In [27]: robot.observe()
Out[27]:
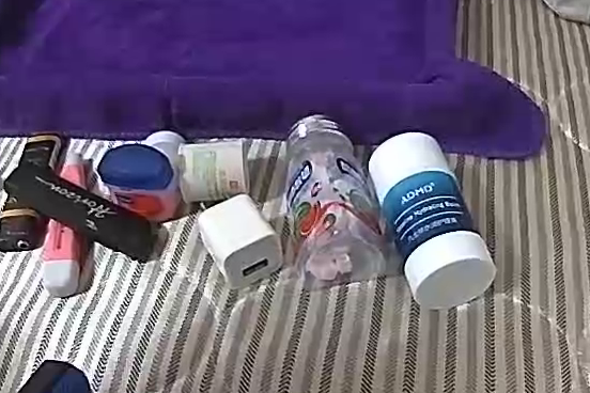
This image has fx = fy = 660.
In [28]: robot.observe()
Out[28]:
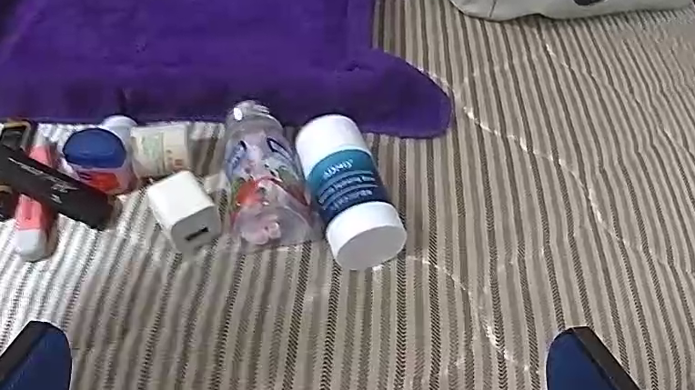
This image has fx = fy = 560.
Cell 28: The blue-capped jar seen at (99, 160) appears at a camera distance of 28 centimetres.
